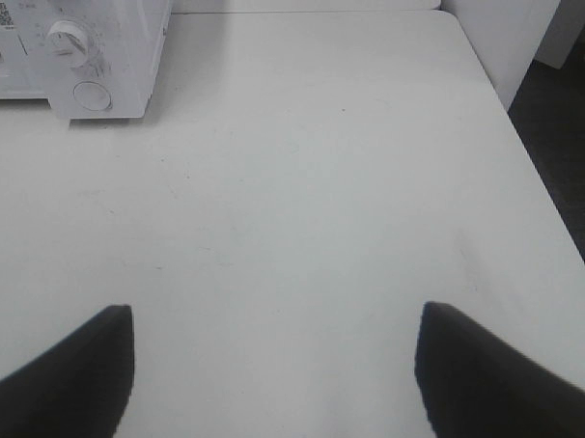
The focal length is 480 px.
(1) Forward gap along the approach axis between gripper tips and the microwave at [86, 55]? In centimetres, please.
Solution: 36.3 cm from the fingertips.
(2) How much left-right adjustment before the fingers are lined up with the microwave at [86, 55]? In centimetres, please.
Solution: Roughly 16.3 cm left for the microwave at [86, 55].
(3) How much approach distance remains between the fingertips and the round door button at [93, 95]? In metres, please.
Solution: I'd say 0.405 m.
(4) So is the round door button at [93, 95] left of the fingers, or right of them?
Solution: Pretty sure it's left.
